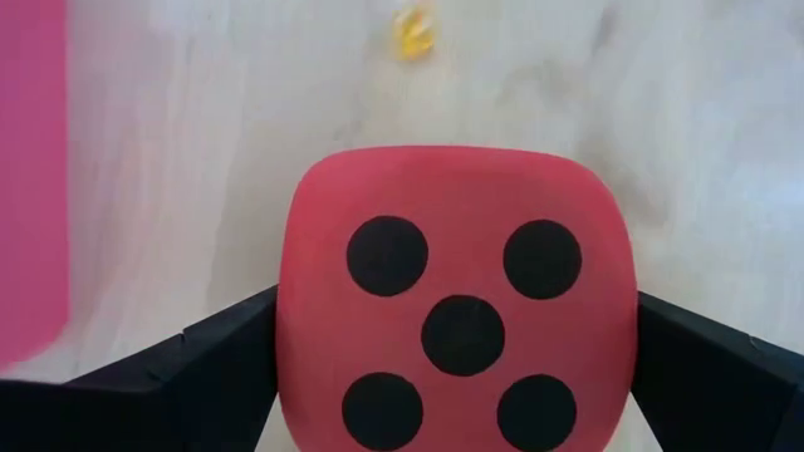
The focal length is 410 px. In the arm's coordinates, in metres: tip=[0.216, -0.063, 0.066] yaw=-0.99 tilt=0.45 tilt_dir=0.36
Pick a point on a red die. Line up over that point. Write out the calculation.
Red die: pixel (459, 328)
Spot straight below the gripper: (442, 300)
Offset right in the picture ~ -0.001 m
Offset up in the picture ~ -0.003 m
Picture right, in the arm's axes = (cos(yaw), sin(yaw)) = (cos(-0.99), sin(-0.99)) = (0.549, -0.836)
Picture up, in the arm's axes = (-sin(yaw), cos(yaw)) = (0.836, 0.549)
Move = offset right * picture right + offset up * picture up = -0.001 * (0.549, -0.836) + (-0.003) * (0.836, 0.549) = (-0.003, -0.001) m
New position = tip + move = (0.216, -0.063) + (-0.003, -0.001) = (0.213, -0.064) m
Length of the move = sqrt((-0.003)**2 + (-0.001)**2) = 0.003 m
Already lined up (within 0.02 m)? 0.003 < 0.02, so yes
